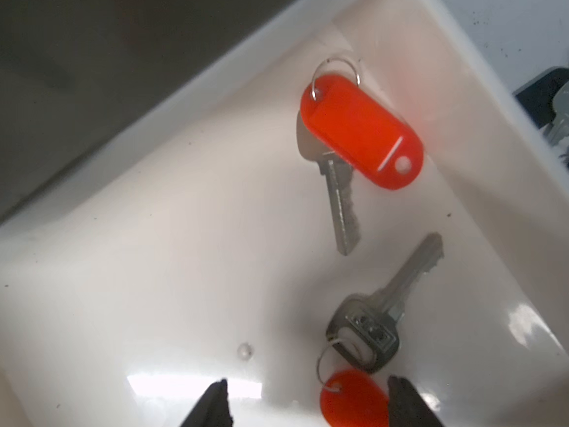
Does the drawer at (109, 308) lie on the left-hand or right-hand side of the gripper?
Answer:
left
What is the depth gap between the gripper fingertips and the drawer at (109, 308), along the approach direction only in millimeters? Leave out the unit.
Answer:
43
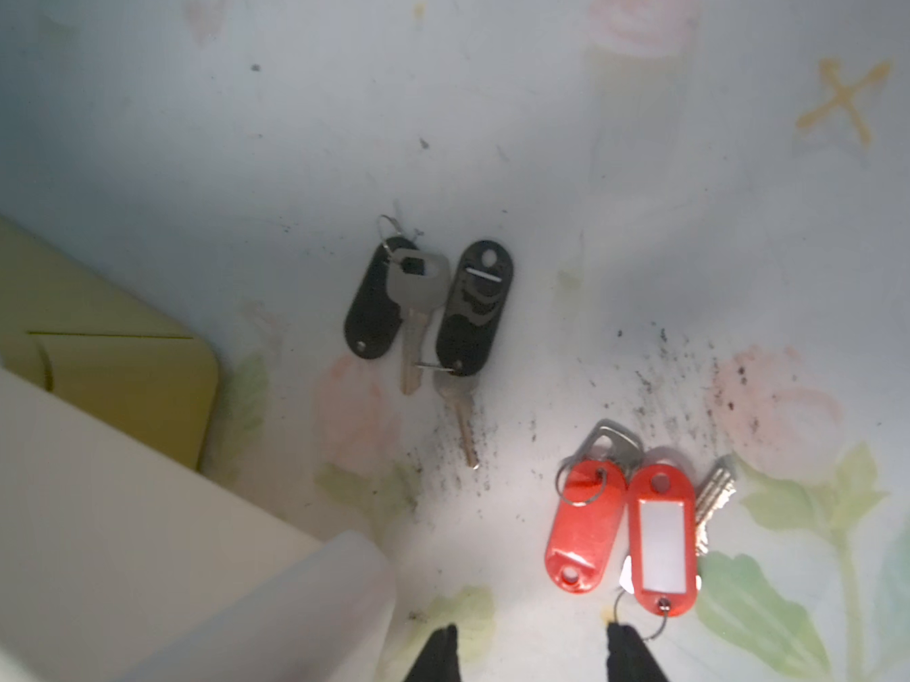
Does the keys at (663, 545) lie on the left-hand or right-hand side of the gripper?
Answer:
right
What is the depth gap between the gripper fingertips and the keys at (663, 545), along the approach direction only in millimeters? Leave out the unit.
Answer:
54
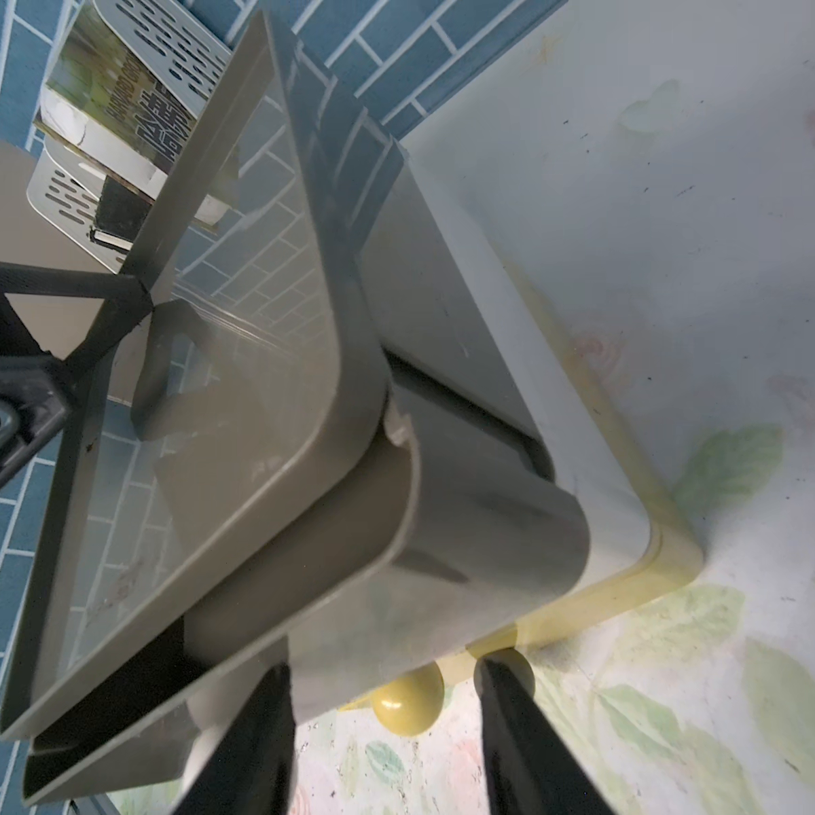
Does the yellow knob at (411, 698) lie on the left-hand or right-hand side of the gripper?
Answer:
right
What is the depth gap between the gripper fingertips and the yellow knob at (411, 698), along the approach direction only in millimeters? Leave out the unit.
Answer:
50
